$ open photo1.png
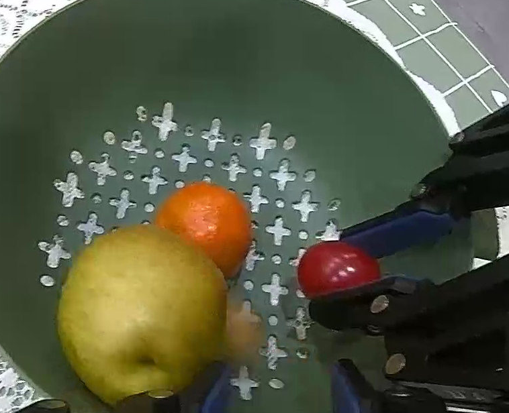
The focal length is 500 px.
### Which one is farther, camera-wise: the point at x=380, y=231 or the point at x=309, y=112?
That would be the point at x=309, y=112.

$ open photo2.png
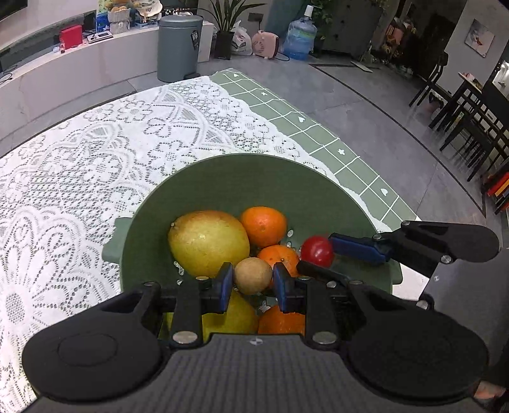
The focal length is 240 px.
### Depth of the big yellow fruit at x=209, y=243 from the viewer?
It's roughly 0.173 m from the lens.

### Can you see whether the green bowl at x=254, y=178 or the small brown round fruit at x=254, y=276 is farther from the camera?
Probably the green bowl.

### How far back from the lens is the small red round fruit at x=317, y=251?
Roughly 0.185 m from the viewpoint.

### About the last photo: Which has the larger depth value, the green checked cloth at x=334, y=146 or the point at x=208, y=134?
the green checked cloth at x=334, y=146

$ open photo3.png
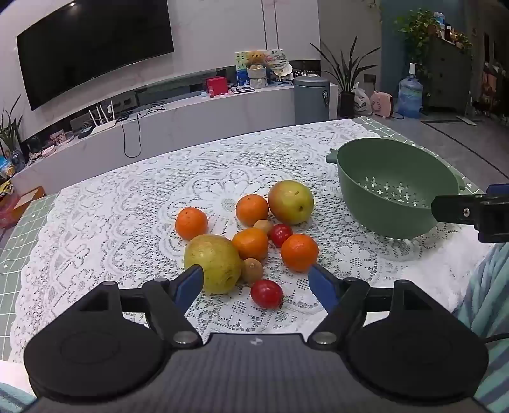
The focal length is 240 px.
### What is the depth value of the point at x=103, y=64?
It's about 1.153 m away.

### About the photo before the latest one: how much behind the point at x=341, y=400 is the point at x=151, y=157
By about 0.250 m.

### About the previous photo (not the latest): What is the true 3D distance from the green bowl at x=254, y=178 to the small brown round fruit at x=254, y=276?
About 0.105 m apart.

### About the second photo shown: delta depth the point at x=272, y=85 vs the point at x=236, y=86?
About 0.969 m.

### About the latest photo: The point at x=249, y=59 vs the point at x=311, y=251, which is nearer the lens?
Looks like the point at x=311, y=251.

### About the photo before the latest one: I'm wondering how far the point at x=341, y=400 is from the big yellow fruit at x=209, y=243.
About 0.148 m apart.

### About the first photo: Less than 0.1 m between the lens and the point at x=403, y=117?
no

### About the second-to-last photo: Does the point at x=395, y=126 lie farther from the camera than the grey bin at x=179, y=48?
yes

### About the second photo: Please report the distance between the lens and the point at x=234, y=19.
Close to 1.320 m.

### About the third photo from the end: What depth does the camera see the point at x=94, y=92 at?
The point at x=94, y=92 sits about 0.225 m away.

